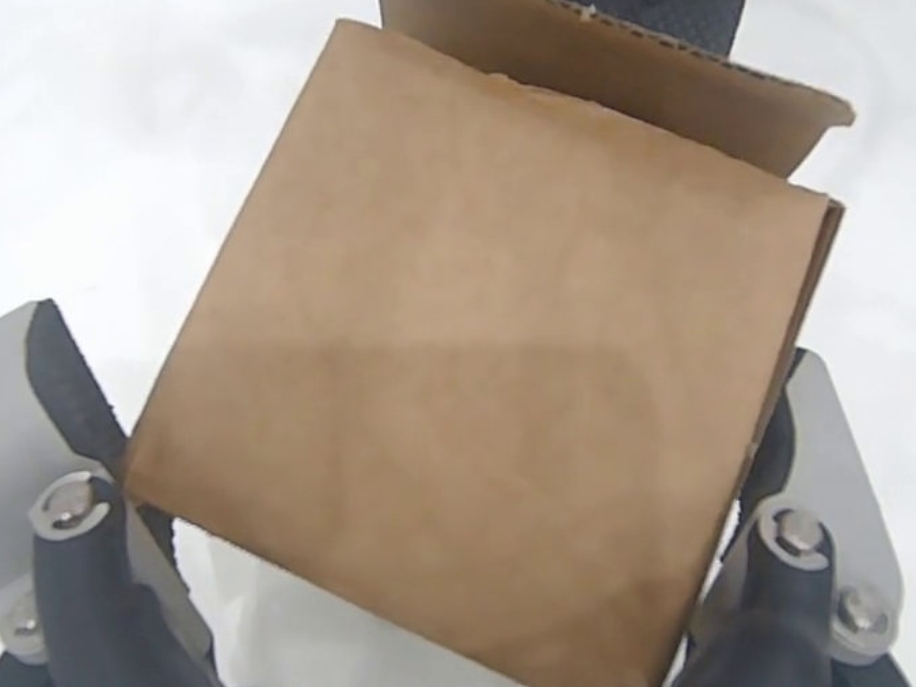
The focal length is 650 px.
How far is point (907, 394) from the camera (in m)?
0.174
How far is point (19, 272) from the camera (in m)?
0.184
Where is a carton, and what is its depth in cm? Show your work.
Position in the image: (487, 357)
Edge pixels: (221, 249), (743, 469)
Size in the image = sqrt((743 - 221)^2 + (469 - 249)^2) = 566 px
Actual size: about 8.3 cm
Depth = focal length * actual size / size in the image = 650 * 8.3 / 566 = 9.5 cm
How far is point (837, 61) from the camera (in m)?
0.205
